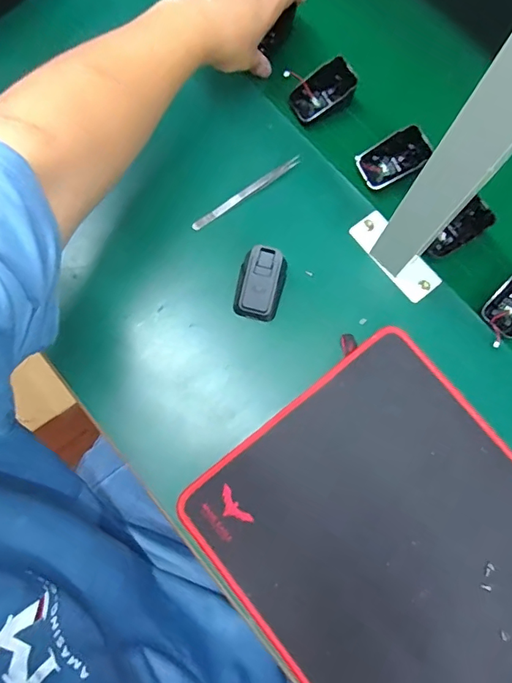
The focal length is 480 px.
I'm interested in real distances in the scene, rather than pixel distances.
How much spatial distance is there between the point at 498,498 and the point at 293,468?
0.18 meters

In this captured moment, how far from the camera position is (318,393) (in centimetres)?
44.6

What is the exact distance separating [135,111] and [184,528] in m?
0.34

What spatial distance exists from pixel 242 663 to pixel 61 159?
0.44 m

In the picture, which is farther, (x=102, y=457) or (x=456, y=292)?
(x=102, y=457)

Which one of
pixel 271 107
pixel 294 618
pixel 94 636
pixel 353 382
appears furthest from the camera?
pixel 271 107

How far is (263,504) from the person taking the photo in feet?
1.38

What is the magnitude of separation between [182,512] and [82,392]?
13.9 centimetres

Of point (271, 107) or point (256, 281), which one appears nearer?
point (256, 281)

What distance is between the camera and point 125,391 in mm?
437

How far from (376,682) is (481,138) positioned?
41.4 centimetres

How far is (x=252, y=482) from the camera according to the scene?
424 mm

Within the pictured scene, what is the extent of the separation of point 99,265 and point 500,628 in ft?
1.60

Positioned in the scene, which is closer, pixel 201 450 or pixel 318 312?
pixel 201 450

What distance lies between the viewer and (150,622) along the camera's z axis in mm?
387

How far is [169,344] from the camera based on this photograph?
45.6cm

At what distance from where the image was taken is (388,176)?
0.50 meters

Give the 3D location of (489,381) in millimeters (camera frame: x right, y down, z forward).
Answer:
(221, 38, 454)

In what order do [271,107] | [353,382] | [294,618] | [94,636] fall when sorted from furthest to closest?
[271,107] > [353,382] > [294,618] > [94,636]

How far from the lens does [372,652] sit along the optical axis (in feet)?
1.30

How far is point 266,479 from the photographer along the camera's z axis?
0.42 meters

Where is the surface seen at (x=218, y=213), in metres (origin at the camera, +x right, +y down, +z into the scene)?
(-0.038, -0.132, 0.496)

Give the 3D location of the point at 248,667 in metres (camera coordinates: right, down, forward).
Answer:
(-0.007, 0.288, 0.424)
